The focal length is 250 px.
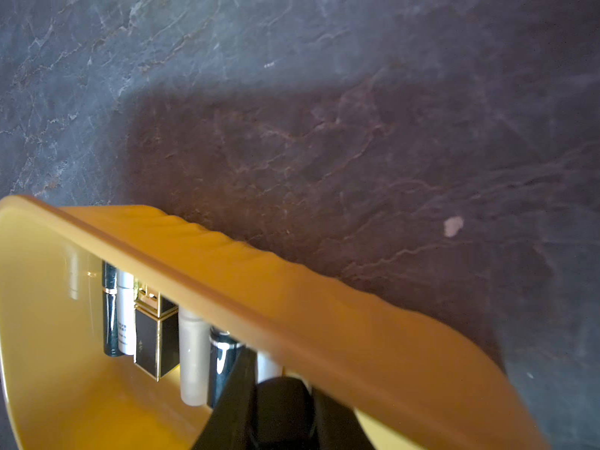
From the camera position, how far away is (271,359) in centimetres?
5.8

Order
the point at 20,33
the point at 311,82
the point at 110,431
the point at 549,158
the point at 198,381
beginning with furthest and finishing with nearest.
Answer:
the point at 20,33
the point at 110,431
the point at 198,381
the point at 311,82
the point at 549,158

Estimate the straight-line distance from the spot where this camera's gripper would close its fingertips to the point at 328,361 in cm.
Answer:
4.4

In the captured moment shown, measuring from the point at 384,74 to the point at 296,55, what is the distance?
3.9 cm

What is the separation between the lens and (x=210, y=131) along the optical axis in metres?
0.131

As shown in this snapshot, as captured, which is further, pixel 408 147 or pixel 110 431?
pixel 110 431

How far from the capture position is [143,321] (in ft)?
0.447

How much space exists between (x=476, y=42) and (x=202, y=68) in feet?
0.386

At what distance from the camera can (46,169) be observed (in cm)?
20.7

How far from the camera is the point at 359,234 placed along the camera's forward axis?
0.109 meters

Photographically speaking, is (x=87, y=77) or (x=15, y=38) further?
(x=15, y=38)

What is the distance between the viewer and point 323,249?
0.116m

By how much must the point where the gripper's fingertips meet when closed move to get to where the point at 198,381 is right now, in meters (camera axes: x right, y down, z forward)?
(-0.048, 0.029, 0.036)

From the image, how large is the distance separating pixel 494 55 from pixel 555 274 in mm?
68

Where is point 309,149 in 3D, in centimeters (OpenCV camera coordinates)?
(0.4, -3.1, 11.2)

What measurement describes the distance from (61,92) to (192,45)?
0.140m

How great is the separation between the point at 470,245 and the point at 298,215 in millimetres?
67

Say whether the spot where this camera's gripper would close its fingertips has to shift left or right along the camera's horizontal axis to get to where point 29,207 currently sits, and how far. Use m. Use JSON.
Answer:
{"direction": "left", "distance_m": 0.096}

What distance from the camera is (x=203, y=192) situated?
13.9 centimetres

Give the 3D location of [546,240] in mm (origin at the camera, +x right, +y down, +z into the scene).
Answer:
(78, 4, 87)

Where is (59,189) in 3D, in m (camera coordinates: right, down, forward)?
(-0.209, -0.029, 0.203)

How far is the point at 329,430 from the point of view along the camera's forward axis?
0.063m

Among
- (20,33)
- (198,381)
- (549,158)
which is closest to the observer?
(549,158)

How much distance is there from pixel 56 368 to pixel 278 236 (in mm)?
161

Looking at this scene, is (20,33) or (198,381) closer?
(198,381)

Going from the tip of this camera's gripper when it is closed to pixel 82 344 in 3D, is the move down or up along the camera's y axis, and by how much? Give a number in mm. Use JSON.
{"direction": "down", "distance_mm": 24}

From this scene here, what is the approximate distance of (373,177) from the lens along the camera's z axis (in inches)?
4.08
